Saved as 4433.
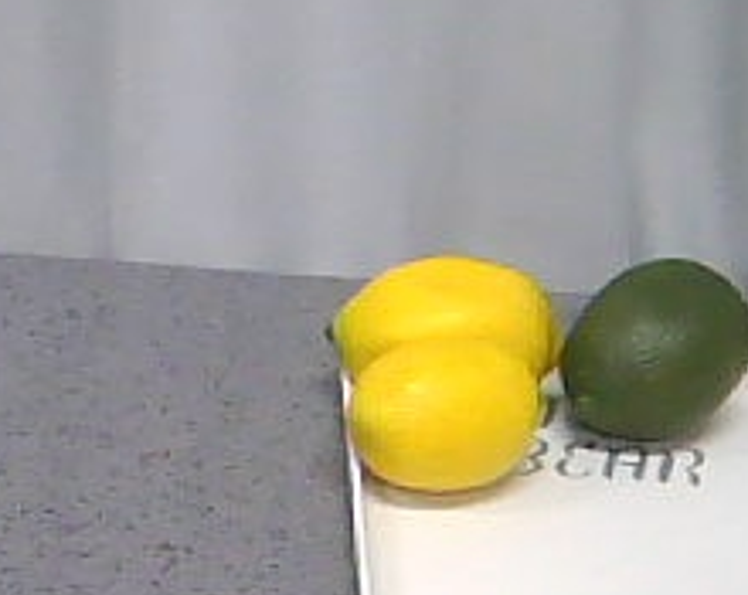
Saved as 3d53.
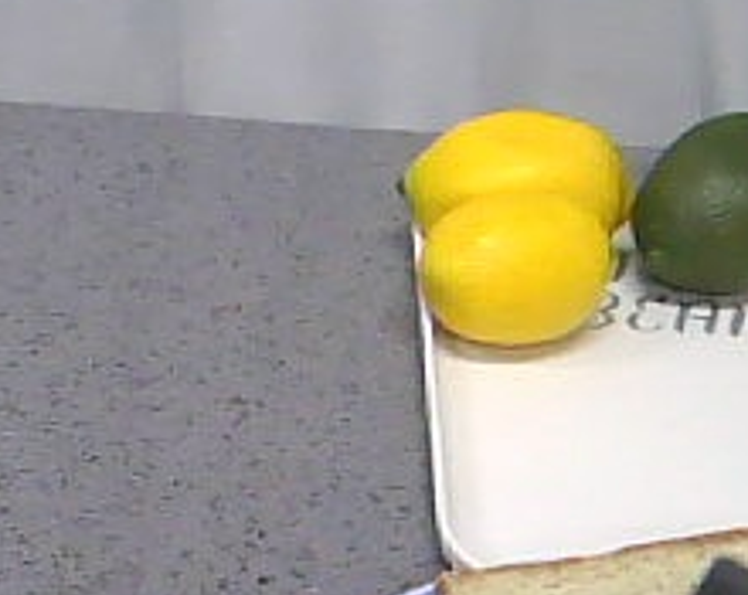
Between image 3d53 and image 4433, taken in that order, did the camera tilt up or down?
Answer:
up
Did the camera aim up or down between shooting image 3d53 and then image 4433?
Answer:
up
